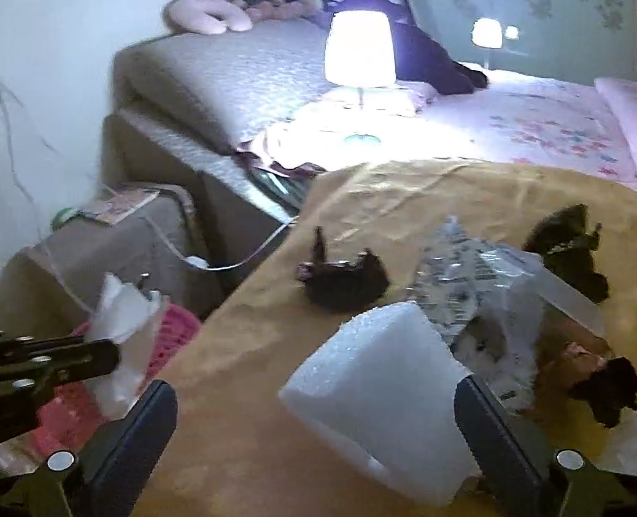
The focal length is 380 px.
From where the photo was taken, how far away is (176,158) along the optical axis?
101.1 cm

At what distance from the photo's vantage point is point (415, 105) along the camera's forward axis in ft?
3.90

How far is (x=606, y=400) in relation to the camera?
11.6 centimetres

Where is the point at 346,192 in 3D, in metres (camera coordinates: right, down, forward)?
(0.029, -0.070, 0.393)

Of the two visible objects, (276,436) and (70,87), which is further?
(70,87)

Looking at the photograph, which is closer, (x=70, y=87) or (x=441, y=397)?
(x=441, y=397)

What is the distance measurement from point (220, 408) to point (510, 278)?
0.17 metres

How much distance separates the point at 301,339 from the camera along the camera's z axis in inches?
9.30

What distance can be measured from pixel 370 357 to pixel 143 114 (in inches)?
47.76

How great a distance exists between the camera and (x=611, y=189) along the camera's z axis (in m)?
0.37

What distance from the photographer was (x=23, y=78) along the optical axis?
77.5cm

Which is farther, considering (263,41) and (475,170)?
(263,41)

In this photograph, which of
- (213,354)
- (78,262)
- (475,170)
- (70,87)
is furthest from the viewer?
(70,87)

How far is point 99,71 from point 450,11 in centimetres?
324.0

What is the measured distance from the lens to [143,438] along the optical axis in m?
0.08

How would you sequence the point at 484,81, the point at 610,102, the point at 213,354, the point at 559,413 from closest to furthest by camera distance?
1. the point at 559,413
2. the point at 213,354
3. the point at 610,102
4. the point at 484,81

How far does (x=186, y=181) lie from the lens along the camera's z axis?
104.3cm

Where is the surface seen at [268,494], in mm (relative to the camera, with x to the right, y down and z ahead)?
(-24, 113, 156)

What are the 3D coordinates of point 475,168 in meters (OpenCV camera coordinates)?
(0.187, -0.110, 0.416)

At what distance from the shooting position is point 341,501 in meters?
0.15

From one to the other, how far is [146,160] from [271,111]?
0.42 m

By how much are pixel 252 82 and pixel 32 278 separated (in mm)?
923

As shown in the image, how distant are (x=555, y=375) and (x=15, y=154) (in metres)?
1.27
